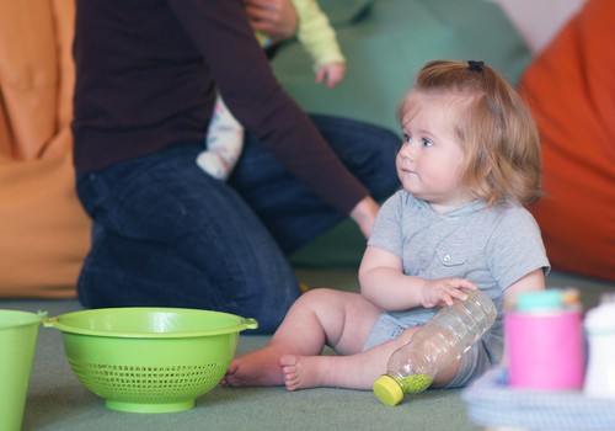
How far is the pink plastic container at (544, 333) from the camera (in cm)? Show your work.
Opposite edges: (545, 289), (545, 390)
Actual span ≈ 10.2 cm
Span in the image = 390 - 289 = 101 px
Focal length ≈ 1670 px
Distance from the camera = focal length · actual span / span in the image = 1670 · 10.2 / 101 = 168.7 cm
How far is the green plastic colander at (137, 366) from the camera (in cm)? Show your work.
Opposite edges: (42, 324), (258, 324)
Actual span ≈ 26.0 cm
Span in the image = 258 - 42 = 216 px
Distance from the camera = focal length · actual span / span in the image = 1670 · 26.0 / 216 = 201.0 cm
